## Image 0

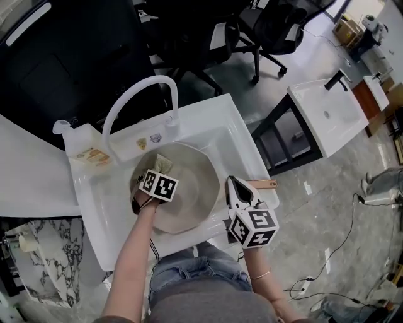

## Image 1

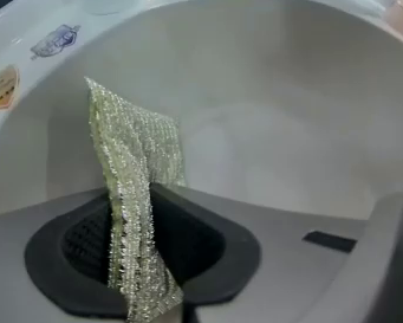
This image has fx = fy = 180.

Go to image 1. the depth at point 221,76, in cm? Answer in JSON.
{"estimate_cm": 15.1}

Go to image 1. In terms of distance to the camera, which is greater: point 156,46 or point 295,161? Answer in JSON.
{"estimate": "point 295,161"}

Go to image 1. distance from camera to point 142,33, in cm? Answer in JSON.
{"estimate_cm": 10.1}

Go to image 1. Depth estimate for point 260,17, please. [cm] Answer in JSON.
{"estimate_cm": 12.6}

